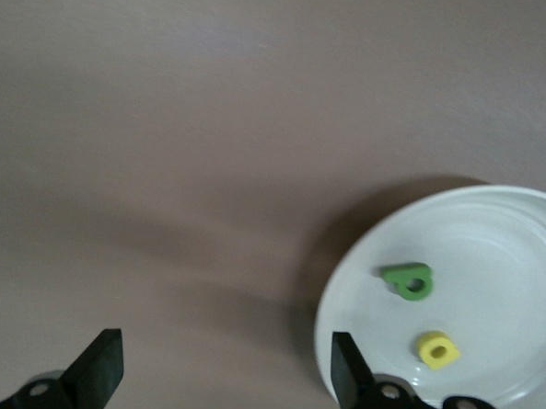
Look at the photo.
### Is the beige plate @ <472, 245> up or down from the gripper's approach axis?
up

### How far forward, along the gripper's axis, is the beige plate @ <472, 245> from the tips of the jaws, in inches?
about 2.9in

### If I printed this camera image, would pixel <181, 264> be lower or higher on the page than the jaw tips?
higher

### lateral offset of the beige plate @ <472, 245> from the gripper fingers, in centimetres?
right 15.8cm

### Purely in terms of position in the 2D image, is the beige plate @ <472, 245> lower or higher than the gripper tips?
higher

